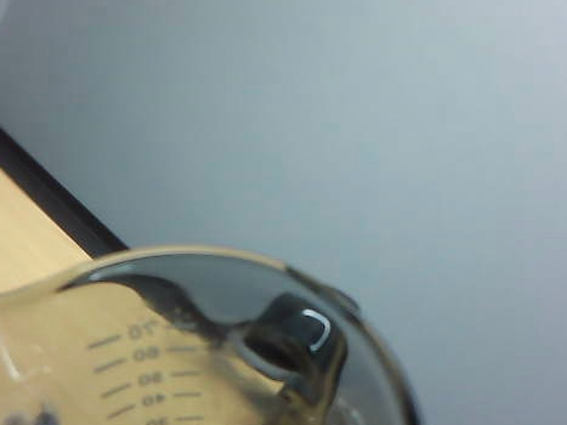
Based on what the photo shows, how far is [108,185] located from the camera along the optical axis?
6.840 ft

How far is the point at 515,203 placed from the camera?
4.949 ft

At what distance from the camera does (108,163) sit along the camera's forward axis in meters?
2.064

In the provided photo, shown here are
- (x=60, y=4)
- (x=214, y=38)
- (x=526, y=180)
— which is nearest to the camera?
(x=526, y=180)

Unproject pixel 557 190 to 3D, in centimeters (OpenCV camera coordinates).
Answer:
(69.8, -5.8, 146.2)

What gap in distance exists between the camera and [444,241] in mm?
1606

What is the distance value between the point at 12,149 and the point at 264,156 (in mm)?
1190

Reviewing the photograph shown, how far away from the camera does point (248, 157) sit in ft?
5.909

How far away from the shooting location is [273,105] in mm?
1730

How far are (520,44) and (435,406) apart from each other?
104.6 centimetres

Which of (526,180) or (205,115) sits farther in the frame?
(205,115)

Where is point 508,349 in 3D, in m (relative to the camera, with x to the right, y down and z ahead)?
(0.624, 0.380, 1.590)

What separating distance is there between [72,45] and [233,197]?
89.3 centimetres

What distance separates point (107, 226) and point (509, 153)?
143.5 cm

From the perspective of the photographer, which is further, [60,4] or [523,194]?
[60,4]

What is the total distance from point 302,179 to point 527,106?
2.134ft

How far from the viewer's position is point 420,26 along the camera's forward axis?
1510 millimetres

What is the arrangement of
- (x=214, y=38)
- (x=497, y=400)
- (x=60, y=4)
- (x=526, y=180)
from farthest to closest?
(x=60, y=4) → (x=214, y=38) → (x=497, y=400) → (x=526, y=180)

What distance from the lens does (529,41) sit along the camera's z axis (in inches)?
55.59

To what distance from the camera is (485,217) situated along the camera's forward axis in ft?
5.074

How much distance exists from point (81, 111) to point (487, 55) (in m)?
1.443

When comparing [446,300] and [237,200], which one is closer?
[446,300]

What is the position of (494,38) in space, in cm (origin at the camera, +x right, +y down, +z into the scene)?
(53.5, -44.3, 144.4)
